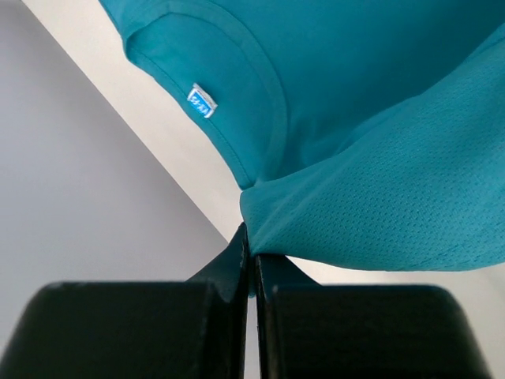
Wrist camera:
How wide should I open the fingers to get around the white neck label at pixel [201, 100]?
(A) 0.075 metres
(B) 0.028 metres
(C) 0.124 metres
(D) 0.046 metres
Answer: B
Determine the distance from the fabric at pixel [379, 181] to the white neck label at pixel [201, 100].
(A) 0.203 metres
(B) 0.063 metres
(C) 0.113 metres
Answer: A
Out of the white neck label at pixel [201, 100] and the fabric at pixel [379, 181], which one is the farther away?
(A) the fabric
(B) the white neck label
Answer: B
